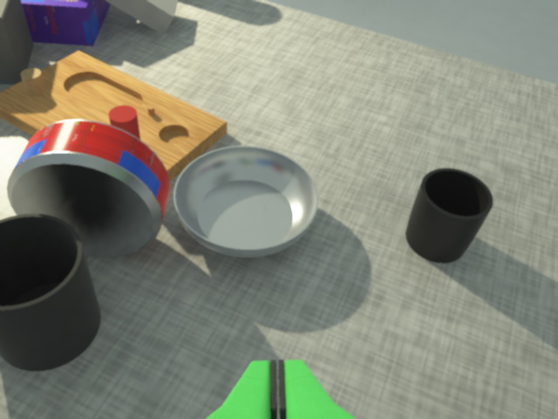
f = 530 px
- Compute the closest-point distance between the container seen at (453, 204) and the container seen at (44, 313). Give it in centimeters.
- around 19.7 cm
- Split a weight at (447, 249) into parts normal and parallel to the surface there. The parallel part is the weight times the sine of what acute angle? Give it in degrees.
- around 87°
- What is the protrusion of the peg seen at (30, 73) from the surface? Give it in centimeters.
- around 1.6 cm
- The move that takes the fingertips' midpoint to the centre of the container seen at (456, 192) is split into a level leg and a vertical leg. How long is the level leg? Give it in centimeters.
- around 19.4 cm
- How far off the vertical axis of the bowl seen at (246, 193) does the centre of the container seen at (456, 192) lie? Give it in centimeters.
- around 13.0 cm
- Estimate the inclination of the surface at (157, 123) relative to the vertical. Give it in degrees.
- around 90°
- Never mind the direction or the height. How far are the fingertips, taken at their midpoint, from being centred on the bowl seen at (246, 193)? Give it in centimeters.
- around 16.5 cm
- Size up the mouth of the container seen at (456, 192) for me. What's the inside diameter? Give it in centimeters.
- around 4.0 cm
